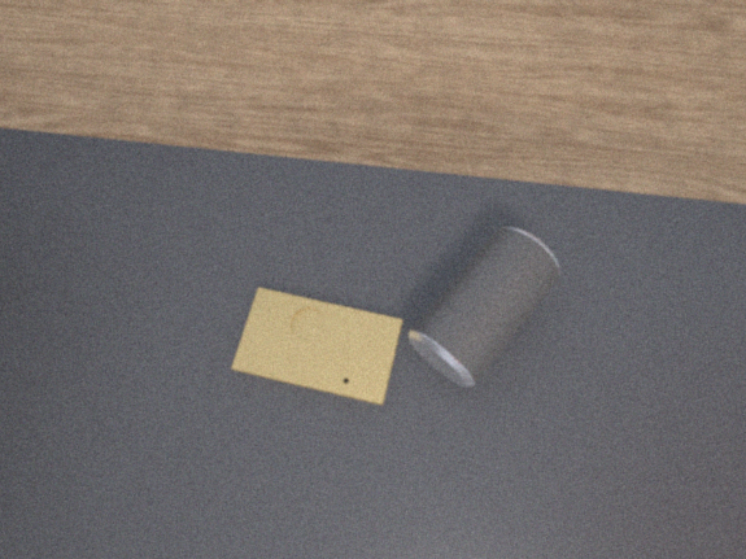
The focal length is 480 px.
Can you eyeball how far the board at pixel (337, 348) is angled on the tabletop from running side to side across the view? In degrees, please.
approx. 14 degrees
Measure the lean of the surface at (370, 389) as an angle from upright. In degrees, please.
approx. 90 degrees
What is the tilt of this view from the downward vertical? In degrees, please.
approx. 20 degrees
